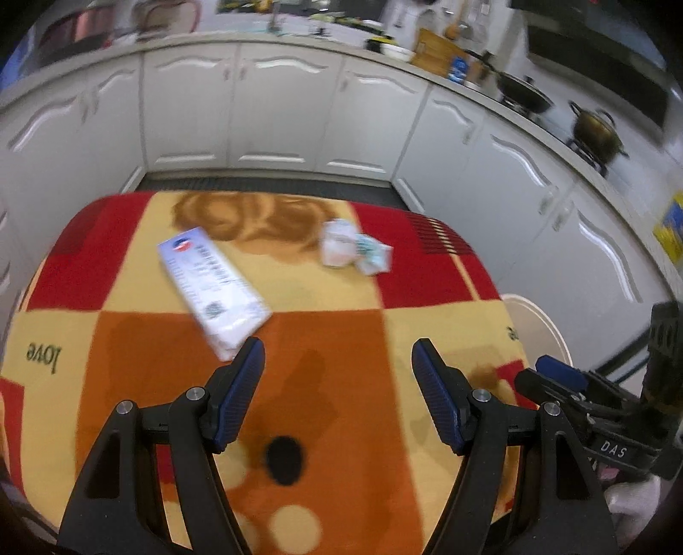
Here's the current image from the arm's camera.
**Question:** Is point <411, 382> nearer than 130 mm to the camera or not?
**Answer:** nope

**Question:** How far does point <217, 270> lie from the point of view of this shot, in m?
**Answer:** 0.195 m

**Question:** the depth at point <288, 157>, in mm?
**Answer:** 1216 mm

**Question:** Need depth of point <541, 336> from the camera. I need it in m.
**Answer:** 0.426 m

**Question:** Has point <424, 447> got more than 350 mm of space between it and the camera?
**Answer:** nope

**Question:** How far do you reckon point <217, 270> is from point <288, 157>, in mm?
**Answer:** 1198 mm

